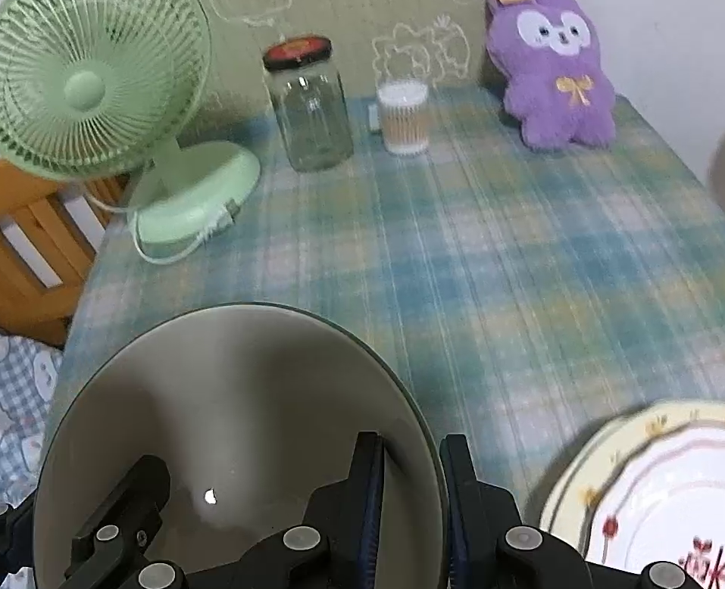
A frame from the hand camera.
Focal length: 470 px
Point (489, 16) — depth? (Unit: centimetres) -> 49.8 centimetres
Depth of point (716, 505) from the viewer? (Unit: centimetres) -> 20.1 centimetres
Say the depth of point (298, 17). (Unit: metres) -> 0.490 metres
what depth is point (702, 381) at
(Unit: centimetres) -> 28.1 centimetres
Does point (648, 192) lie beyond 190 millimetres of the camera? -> yes
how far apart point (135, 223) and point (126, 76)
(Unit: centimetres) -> 21.3 centimetres
